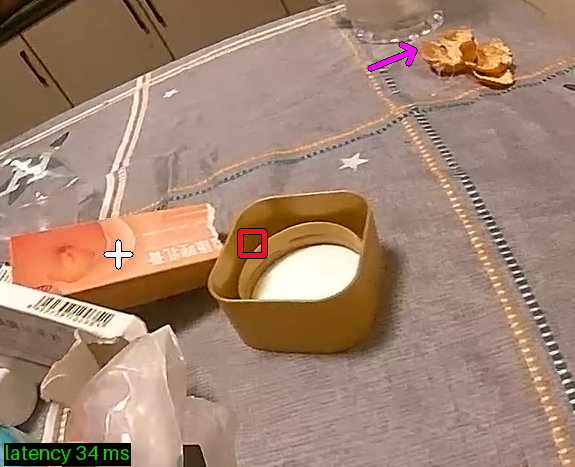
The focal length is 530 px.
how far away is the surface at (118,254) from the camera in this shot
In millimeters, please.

235 mm.

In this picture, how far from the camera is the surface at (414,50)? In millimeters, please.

378 mm.

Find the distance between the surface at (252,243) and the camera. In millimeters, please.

241 mm.

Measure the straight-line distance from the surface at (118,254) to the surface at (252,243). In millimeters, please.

62 mm.

